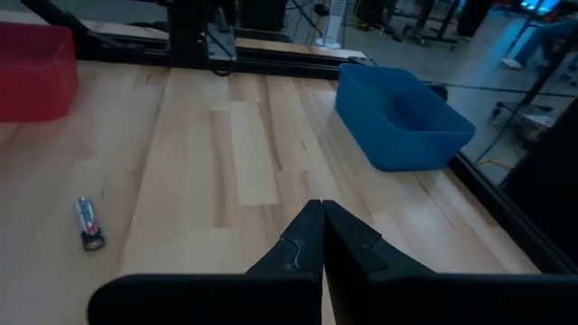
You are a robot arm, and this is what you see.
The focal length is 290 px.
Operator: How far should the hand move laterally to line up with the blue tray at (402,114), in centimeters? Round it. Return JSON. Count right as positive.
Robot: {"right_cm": 17}
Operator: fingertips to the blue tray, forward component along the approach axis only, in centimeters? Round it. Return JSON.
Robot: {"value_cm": 39}
